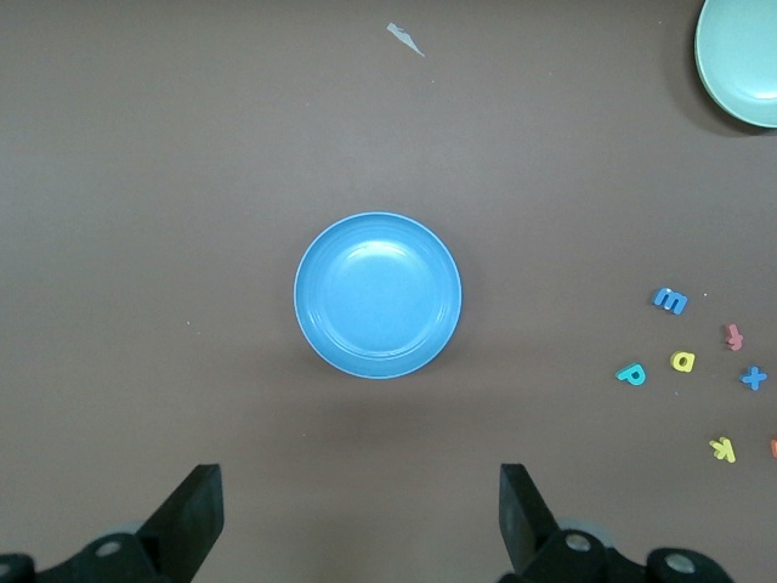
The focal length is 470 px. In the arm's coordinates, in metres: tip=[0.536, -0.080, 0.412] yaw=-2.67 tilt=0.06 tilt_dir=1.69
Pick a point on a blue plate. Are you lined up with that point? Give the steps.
Blue plate: pixel (379, 284)
Going straight down, the gripper lands at: (391, 298)
Offset right in the image ≈ -0.014 m
Offset up in the image ≈ 0.017 m
Image right, in the arm's axes = (cos(yaw), sin(yaw)) = (cos(-2.67), sin(-2.67)) = (-0.891, -0.454)
Image up, in the arm's axes = (-sin(yaw), cos(yaw)) = (0.454, -0.891)
Move = offset right × image right + offset up × image up = -0.014 × (-0.891, -0.454) + 0.017 × (0.454, -0.891) = (0.020, -0.009) m
New position = tip + move = (0.536, -0.080) + (0.020, -0.009) = (0.556, -0.089) m
Length of the move = √(0.020² + (-0.009)²) = 0.022 m
Lined up (within 0.02 m)? 0.022 ≥ 0.02, so no
